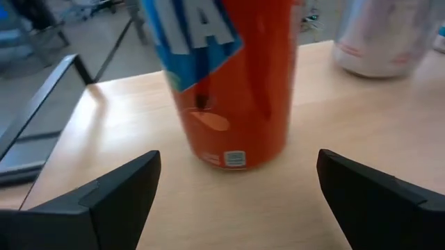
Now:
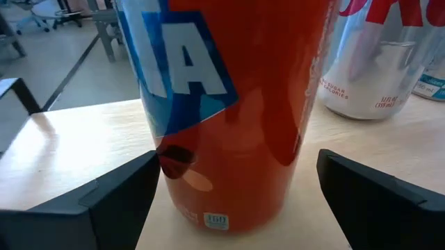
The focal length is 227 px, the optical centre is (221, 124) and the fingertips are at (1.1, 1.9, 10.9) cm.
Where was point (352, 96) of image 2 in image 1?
[366, 55]
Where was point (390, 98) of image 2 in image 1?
[404, 54]
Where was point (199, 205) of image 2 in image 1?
[219, 146]
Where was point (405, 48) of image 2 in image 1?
[418, 4]
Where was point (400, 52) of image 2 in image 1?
[415, 8]
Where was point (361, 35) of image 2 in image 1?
out of view
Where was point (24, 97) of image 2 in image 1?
[81, 70]
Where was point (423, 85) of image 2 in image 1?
[443, 40]
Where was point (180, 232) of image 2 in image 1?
[200, 172]
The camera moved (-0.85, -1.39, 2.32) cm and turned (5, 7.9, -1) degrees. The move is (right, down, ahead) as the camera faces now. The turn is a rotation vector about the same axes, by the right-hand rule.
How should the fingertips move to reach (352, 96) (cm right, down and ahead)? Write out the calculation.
Same point in image 1: (366, 55)
Lens distortion: small
Corrected for the turn = (366, 55) rotated by (-5, -7.9, 1) degrees = (324, 82)
Shift in x = 324 − 352 = -28 px
Pixels from centre = 324 − 221 = 103 px
Depth = (focal length × move right − pixels from centre × move ahead) ÷ shift = (227 × (-0.85) − 103 × 2.32) ÷ (-28) = (-192.95 − 238.96) ÷ (-28) = -431.91 ÷ (-28) = 15.4 cm
Right of the camera = (x − centre x) × depth ÷ focal length = (352 − 221) × 15.4 ÷ 227 = 8.9 cm
Down from the camera = (y − centre y) × depth ÷ focal length = (96 − 124) × 15.4 ÷ 227 = -1.9 cm
From the fingertips = (right, down, depth) − fingertips = (8.9, -1.9, 15.4) − (1.1, 1.9, 10.9) = (7.8, -3.8, 4.5) cm
Would closing now pinch that exact spot? no
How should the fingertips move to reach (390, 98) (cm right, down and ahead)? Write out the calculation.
Same point in image 1: (404, 54)
Lens distortion: small
Corrected for the turn = (404, 54) rotated by (-5, -7.9, 1) degrees = (355, 83)
Shift in x = 355 − 390 = -35 px
Pixels from centre = 355 − 221 = 134 px
Depth = (focal length × move right − pixels from centre × move ahead) ÷ shift = (227 × (-0.85) − 134 × 2.32) ÷ (-35) = (-192.95 − 310.88) ÷ (-35) = -503.83 ÷ (-35) = 14.4 cm
Right of the camera ≈ 10.9 cm
Down from the camera ≈ -1.7 cm
From the fingertips = (right, down, depth) − fingertips = (10.9, -1.7, 14.4) − (1.1, 1.9, 10.9) = (9.8, -3.6, 3.5) cm
Would closing now pinch that exact spot? no
